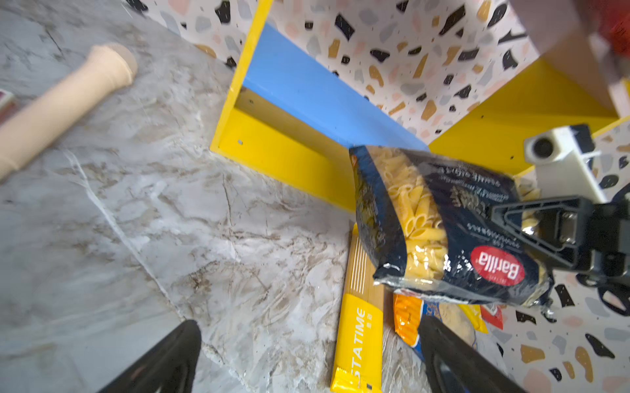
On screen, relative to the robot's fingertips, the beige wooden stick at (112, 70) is higher.
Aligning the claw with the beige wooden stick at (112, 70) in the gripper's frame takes 26.7 centimetres left and 11.0 centimetres up.
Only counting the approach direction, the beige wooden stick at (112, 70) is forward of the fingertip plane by 29.3 centimetres.
